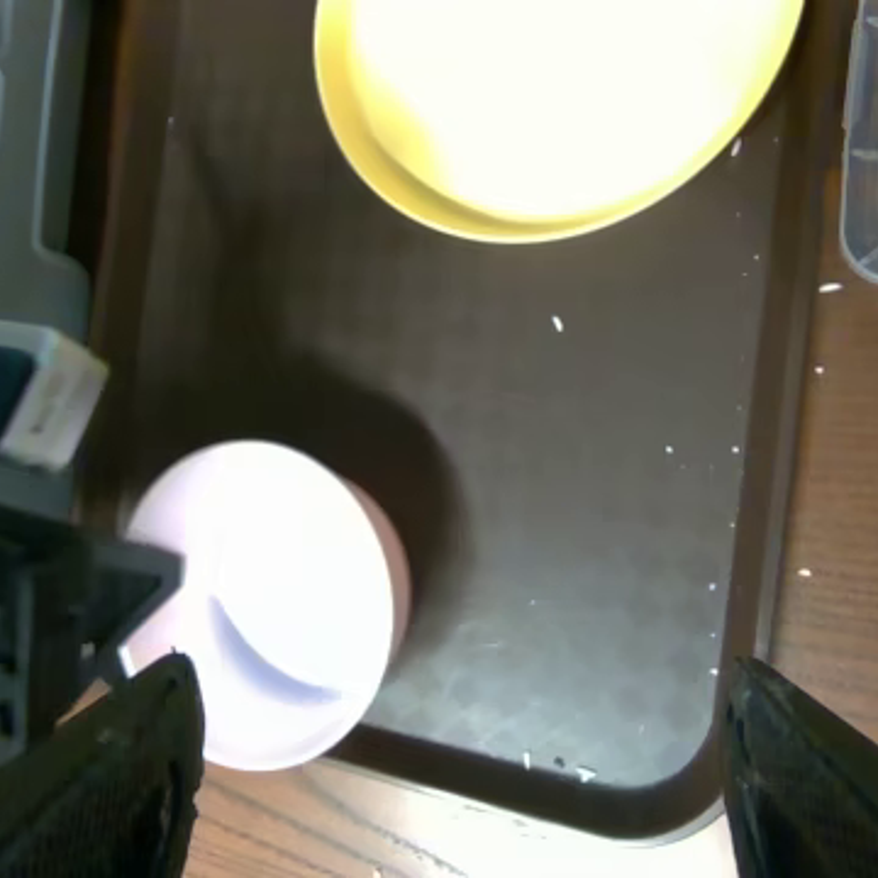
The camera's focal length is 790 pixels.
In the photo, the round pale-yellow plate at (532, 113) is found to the right of the gripper.
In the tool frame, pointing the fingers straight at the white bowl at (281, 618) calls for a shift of 7.4 centimeters left and 14.0 centimeters down.
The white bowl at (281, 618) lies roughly 25.7 centimeters from the fingertips.
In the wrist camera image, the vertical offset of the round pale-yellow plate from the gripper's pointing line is 5.8 centimeters up.
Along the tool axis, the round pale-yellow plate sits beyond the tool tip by 25.9 centimeters.
